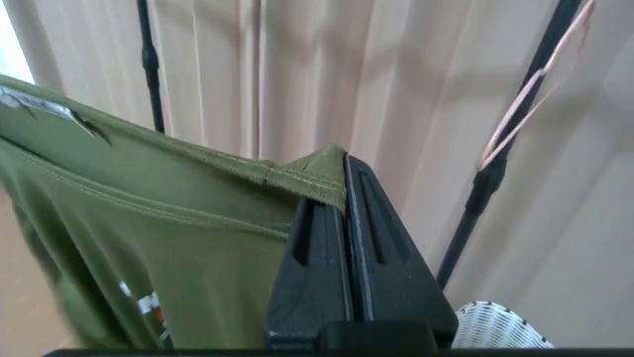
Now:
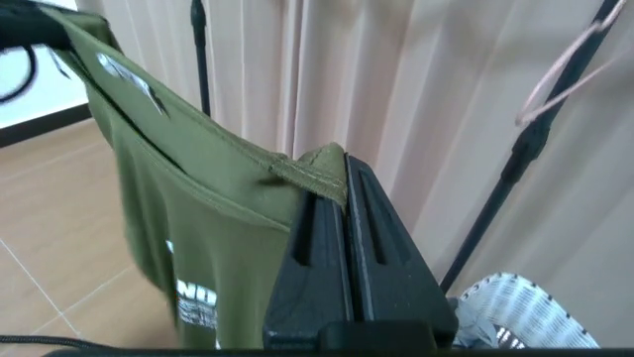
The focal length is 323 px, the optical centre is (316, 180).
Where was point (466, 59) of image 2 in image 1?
[421, 93]
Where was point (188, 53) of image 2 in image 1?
[143, 93]
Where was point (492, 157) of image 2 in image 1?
[454, 185]
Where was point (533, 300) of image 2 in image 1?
[509, 326]
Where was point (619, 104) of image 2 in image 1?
[561, 132]
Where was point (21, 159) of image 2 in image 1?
out of view
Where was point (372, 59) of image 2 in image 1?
[332, 96]
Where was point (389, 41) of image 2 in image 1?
[347, 78]
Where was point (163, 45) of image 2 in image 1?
[116, 86]
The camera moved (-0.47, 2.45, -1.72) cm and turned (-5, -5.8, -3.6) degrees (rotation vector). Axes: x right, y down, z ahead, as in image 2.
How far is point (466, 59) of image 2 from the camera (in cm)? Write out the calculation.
Match in image 1: (421, 93)
Lens distortion: small
Corrected for the turn = (421, 93) rotated by (5, 5.8, 3.6) degrees = (469, 66)
Parallax in y = 66 - 59 = 7 px, too small to triangulate
Depth by eye ≈ 67.8 cm
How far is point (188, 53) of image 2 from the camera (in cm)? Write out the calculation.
Match in image 1: (143, 93)
Lens distortion: small
Corrected for the turn = (143, 93) rotated by (5, 5.8, 3.6) degrees = (185, 57)
Parallax in y = 57 - 53 = 4 px, too small to triangulate
Depth by eye ≈ 111.7 cm
